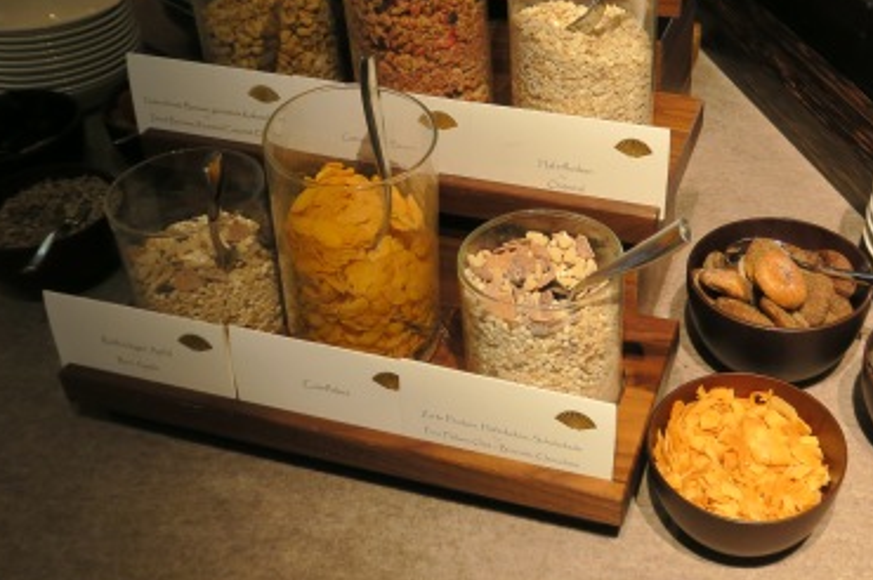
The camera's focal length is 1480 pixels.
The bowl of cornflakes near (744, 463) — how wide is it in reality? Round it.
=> About 0.12 m
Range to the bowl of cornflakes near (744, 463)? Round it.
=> About 0.90 m
